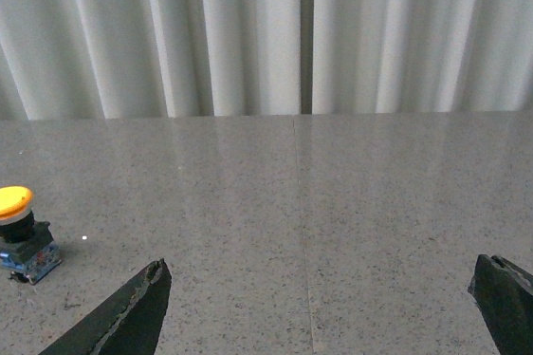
how far ahead of the gripper tips is the yellow button at (2, 203) along its axis
Measure in cm. Tell me briefly. -> 17.4 cm forward.
Left of the end effector or right of it, where's the yellow button at (2, 203)? Tell me briefly. -> Easy: left.
